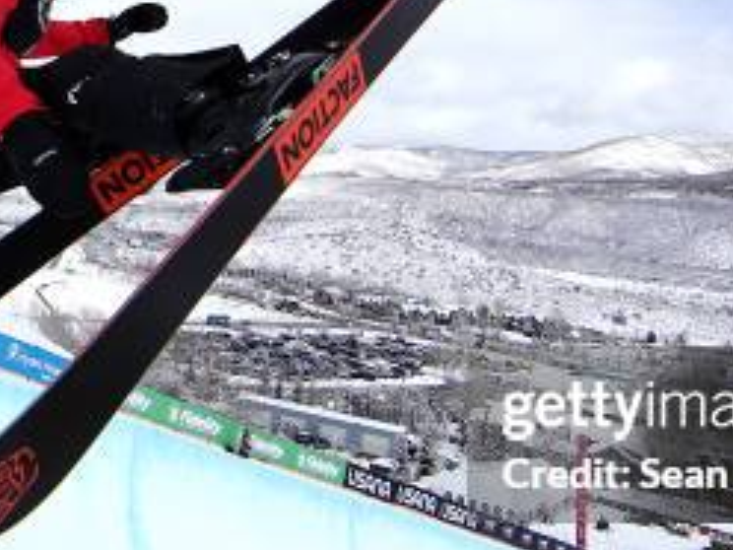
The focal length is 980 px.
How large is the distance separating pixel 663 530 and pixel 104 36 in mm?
45042

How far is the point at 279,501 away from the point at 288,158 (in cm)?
1363

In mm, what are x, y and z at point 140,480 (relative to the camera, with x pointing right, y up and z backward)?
(-3073, -2753, -13130)

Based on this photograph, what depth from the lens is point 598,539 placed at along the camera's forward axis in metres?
40.4

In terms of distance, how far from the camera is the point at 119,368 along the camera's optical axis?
9.55ft

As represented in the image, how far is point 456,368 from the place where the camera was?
249 ft

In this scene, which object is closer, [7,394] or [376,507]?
[7,394]

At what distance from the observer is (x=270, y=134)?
3682 millimetres

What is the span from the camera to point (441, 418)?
64.3m

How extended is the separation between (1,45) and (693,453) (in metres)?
64.8

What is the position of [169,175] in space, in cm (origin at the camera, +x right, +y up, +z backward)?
(-77, 39, -376)

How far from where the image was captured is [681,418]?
220 ft

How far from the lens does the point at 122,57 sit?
10.5ft

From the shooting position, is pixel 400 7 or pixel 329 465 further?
pixel 329 465

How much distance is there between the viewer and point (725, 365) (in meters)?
80.7

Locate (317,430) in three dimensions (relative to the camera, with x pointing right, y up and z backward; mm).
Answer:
(-2565, -7715, -49318)

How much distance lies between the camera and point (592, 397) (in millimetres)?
71325

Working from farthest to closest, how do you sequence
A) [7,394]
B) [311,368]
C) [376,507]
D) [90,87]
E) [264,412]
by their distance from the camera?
[311,368], [264,412], [376,507], [7,394], [90,87]

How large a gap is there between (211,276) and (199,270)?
3.6 inches

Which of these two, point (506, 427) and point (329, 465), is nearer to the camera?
point (329, 465)

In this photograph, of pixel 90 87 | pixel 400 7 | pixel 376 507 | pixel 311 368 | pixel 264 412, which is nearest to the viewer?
pixel 90 87

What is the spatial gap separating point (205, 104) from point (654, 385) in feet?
239

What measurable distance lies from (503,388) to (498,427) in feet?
16.9
